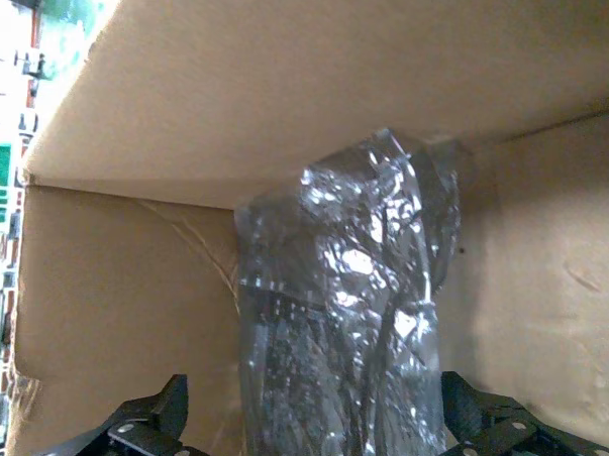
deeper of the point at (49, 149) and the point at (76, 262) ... point at (76, 262)
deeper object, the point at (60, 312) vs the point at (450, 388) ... point at (60, 312)
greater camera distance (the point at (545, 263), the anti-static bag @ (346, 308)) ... anti-static bag @ (346, 308)
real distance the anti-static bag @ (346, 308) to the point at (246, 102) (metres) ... 0.115
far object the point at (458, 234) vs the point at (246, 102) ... point at (458, 234)
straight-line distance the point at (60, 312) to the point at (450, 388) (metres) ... 0.198
